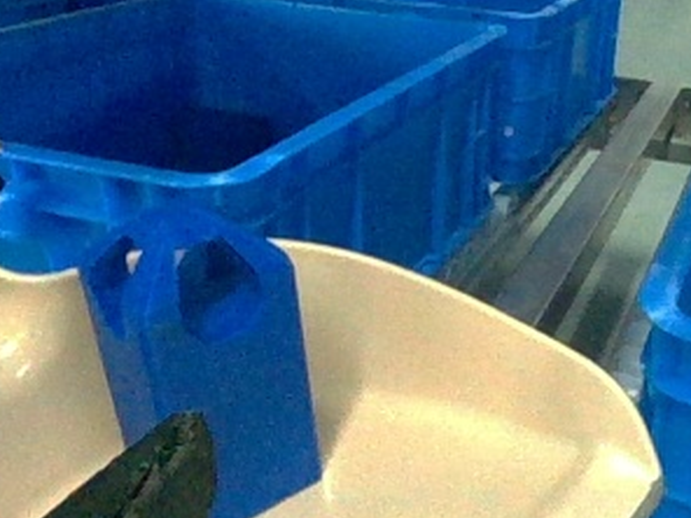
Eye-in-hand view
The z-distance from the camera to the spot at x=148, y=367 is 248 millimeters.
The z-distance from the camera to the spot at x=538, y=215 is 876 millimeters.
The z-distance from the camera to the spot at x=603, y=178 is 855 millimeters.
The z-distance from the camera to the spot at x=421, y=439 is 301 millimeters.
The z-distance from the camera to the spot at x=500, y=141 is 839 millimeters.
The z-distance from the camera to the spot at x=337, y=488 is 288 millimeters.
